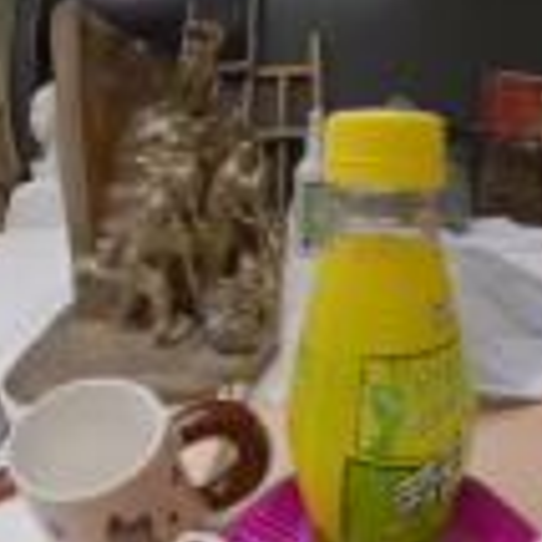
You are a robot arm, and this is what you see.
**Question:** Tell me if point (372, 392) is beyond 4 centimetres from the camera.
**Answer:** yep

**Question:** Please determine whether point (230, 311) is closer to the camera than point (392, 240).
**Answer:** nope

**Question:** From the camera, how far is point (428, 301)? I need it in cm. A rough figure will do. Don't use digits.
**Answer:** nine centimetres

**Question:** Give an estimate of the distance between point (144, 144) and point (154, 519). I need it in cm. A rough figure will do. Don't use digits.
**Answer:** forty-four centimetres

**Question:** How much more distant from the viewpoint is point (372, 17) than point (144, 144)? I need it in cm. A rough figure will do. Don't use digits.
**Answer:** one hundred forty-eight centimetres

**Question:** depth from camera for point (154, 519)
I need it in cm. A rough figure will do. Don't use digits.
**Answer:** sixteen centimetres

